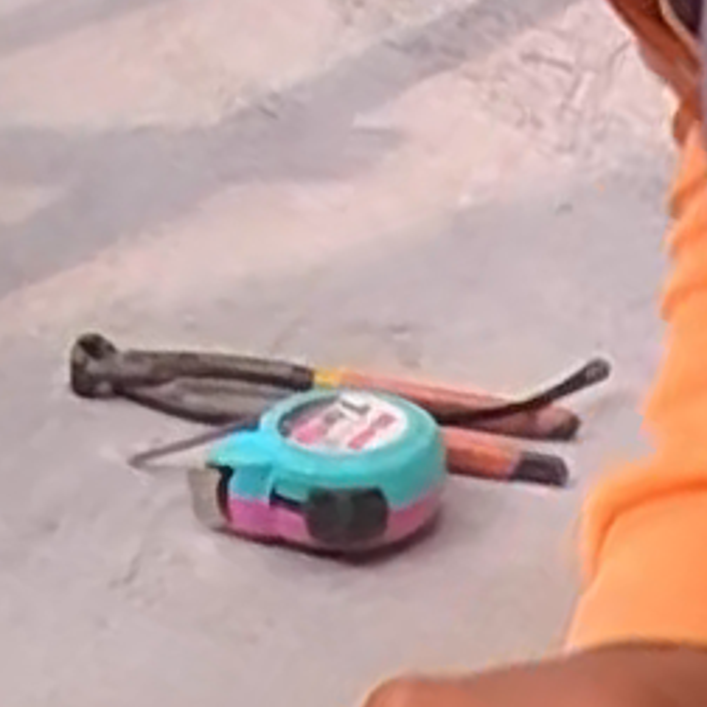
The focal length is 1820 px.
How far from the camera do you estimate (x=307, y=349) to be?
82.7 centimetres

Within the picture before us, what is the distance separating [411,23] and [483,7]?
68 mm

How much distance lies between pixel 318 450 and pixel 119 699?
0.127m

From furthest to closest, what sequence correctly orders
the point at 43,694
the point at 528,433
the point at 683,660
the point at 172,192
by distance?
the point at 172,192, the point at 528,433, the point at 43,694, the point at 683,660

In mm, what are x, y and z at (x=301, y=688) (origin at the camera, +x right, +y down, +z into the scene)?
(-18, 116, 620)

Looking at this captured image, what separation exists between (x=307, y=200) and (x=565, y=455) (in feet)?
0.922

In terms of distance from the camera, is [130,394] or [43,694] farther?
[130,394]

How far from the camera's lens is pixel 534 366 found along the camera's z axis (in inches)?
32.79

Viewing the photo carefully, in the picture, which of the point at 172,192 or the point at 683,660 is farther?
the point at 172,192

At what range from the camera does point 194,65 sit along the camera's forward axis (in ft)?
3.666

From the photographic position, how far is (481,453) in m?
0.733

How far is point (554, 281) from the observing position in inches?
35.42

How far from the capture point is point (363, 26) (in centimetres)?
120.1

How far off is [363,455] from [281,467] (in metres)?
0.031

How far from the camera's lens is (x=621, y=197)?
985mm

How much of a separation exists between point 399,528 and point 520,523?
0.166 ft

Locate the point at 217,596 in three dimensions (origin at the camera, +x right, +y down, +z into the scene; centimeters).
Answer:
(-5.0, 8.9, 66.5)

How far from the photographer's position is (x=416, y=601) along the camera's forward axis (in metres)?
0.665

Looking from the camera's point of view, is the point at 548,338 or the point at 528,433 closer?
the point at 528,433

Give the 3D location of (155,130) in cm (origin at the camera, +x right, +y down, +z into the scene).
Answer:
(-11.3, -12.7, 104.9)

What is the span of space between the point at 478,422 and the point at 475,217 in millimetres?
249

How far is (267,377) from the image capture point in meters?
0.786

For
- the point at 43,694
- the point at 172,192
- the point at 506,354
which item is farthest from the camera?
the point at 172,192
